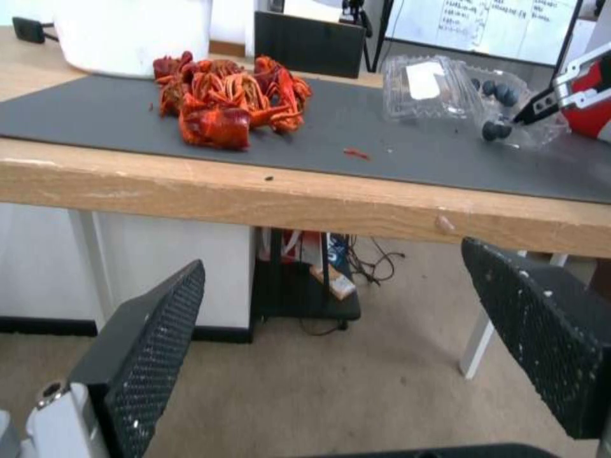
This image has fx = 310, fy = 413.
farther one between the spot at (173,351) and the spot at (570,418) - The spot at (173,351)
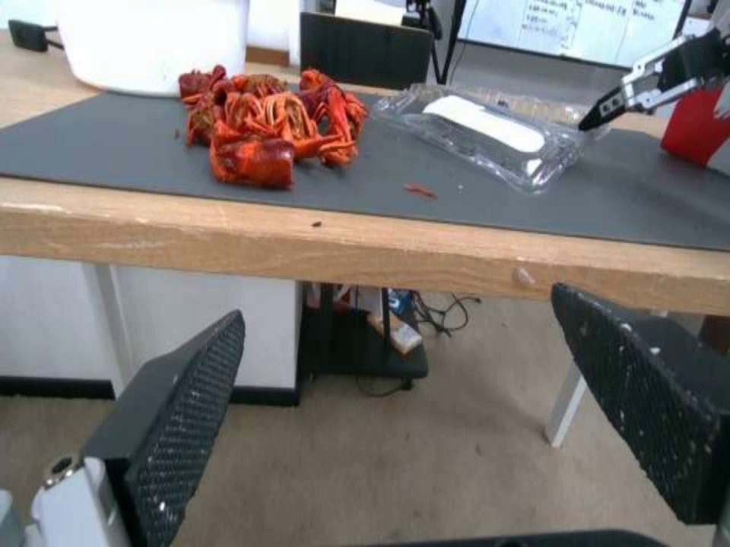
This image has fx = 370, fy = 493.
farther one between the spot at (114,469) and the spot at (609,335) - The spot at (609,335)
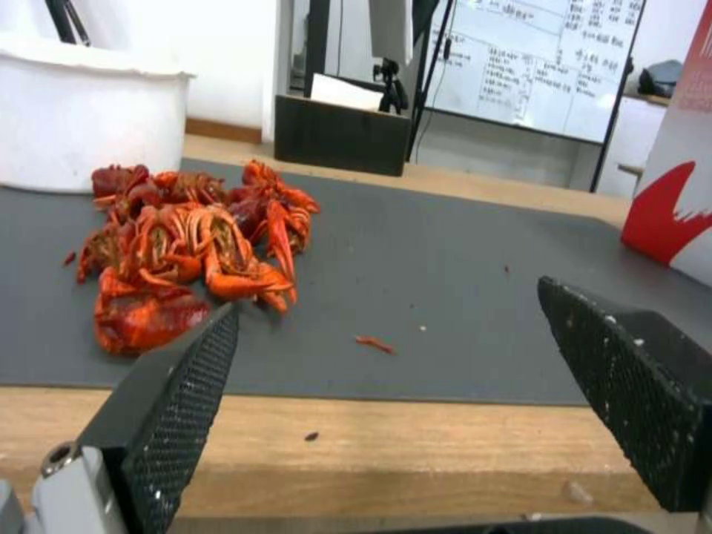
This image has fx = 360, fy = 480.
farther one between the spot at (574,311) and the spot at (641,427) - The spot at (574,311)
